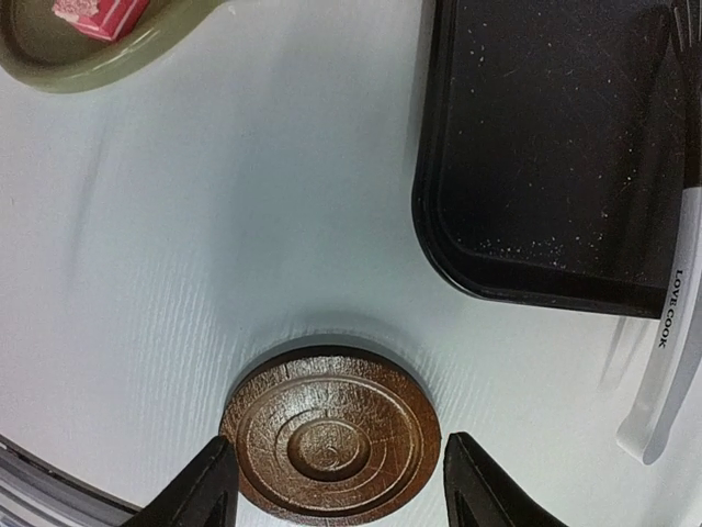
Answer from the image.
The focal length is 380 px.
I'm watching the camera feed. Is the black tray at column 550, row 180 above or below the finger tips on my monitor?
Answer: above
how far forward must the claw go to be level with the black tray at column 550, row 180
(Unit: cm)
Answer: 9.9
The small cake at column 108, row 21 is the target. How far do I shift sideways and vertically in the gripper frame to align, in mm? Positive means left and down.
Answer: [101, -130]
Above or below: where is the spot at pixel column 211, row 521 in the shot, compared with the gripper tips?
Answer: below
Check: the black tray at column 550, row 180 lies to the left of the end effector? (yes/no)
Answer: no
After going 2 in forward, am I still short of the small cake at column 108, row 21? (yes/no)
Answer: yes
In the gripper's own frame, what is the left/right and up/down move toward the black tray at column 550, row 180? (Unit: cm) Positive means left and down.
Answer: [-10.1, -5.3]
